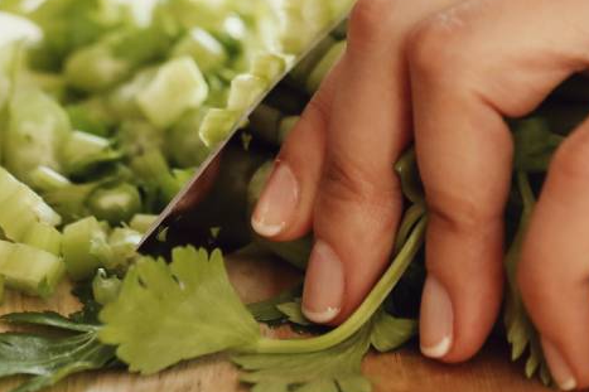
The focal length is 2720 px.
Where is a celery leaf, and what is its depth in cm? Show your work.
Pixel: (177, 313)
Edge pixels: (101, 329), (240, 298)
Span in pixels = √((240 − 101)² + (329 − 298)²) = 142 px
True span ≈ 2.3 cm
Distance from the camera = focal length × true span / span in pixels = 2720 × 2.3 / 142 = 44.1 cm
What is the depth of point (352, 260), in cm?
45.9
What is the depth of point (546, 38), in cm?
44.0
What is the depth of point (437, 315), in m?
0.453
